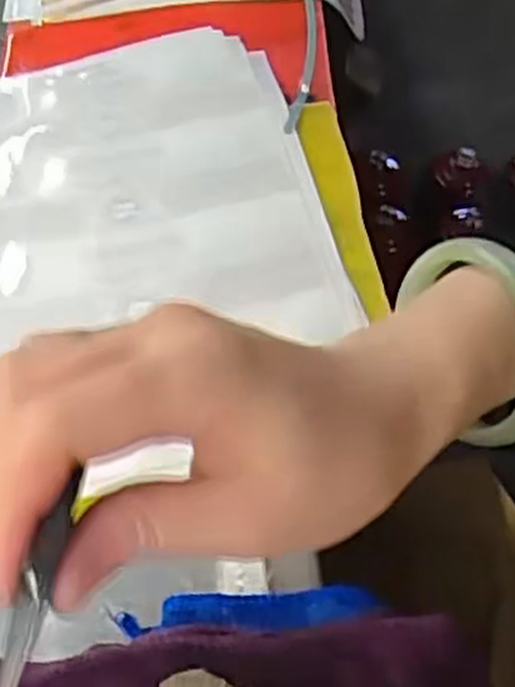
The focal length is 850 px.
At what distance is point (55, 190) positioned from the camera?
1.552 feet

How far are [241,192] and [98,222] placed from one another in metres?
0.08

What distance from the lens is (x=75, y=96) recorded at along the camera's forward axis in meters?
0.51

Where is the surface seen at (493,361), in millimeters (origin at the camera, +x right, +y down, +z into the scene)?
(76, 5, 290)

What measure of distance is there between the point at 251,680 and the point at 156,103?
1.124 feet

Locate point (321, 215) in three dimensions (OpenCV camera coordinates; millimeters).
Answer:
(35, -71, 469)

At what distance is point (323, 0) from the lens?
581mm

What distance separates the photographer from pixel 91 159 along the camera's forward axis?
1.602ft

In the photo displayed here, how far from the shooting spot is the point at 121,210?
1.534 feet

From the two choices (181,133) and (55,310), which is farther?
(181,133)

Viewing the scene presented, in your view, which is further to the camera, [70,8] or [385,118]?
[385,118]

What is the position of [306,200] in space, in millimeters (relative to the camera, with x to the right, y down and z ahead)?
(27, -80, 474)

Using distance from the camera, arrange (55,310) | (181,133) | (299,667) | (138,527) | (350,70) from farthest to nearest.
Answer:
(350,70) > (181,133) > (55,310) > (299,667) > (138,527)

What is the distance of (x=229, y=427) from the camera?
8.58 inches

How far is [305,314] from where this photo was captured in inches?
17.28

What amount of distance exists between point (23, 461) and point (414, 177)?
1.00 m

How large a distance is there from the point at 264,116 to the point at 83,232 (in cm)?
13.7

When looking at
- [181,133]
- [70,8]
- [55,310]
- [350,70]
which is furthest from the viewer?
[350,70]

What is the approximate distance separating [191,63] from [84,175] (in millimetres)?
118

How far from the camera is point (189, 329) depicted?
0.732ft

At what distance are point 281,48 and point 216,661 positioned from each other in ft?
1.27

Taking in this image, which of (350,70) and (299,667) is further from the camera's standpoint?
(350,70)

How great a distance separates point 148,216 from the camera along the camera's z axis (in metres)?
0.47
